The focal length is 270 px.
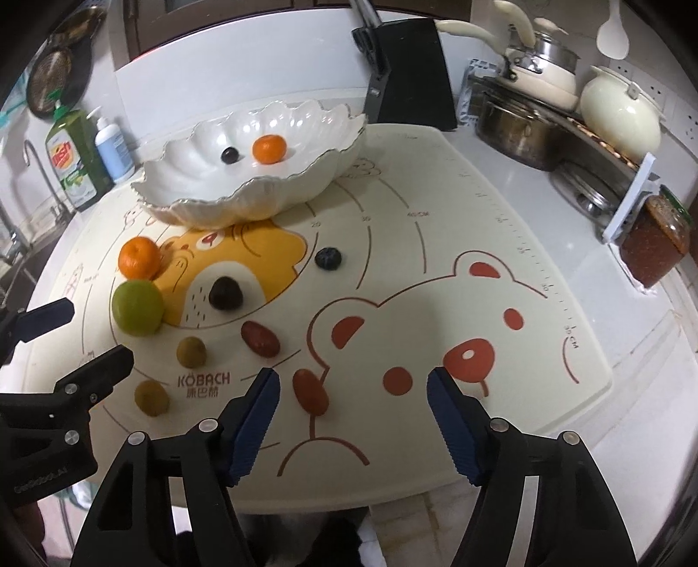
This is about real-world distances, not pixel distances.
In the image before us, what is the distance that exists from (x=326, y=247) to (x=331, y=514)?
194 mm

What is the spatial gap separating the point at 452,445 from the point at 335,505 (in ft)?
0.296

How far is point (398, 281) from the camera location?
212 millimetres

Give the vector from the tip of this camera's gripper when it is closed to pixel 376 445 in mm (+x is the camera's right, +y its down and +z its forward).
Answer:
(13, 50, 13)

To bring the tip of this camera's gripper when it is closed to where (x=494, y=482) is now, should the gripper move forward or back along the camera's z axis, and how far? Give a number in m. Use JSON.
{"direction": "back", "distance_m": 0.080}

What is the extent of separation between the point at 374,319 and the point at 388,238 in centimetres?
8.7

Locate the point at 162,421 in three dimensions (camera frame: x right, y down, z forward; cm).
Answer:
(-13.5, 8.7, 14.1)

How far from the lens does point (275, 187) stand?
0.188 metres

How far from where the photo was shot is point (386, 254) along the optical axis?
23.0cm

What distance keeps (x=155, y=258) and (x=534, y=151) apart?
1.907 feet

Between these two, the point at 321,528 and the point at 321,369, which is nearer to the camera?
the point at 321,528

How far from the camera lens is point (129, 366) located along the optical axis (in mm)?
104

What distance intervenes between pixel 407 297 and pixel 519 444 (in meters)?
0.151

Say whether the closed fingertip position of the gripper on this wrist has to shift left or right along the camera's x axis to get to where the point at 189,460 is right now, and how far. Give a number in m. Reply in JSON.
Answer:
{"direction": "left", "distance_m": 0.046}

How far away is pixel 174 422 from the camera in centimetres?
14.2

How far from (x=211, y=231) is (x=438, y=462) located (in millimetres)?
288

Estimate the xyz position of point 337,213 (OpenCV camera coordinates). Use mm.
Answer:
(-15, -86, 261)

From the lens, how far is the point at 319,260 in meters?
0.211

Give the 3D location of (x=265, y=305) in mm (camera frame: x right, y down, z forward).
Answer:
(-67, 4, 199)

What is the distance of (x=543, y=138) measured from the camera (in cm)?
31.9

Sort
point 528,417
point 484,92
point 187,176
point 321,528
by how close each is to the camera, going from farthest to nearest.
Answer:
point 484,92
point 187,176
point 528,417
point 321,528

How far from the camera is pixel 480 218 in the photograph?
26.5 centimetres

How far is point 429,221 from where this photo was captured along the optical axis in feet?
0.844

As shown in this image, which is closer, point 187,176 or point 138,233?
point 138,233

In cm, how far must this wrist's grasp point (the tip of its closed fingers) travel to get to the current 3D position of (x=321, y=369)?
4.8

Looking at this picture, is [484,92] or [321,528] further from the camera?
[484,92]

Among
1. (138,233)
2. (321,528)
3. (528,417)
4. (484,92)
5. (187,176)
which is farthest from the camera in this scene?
(484,92)
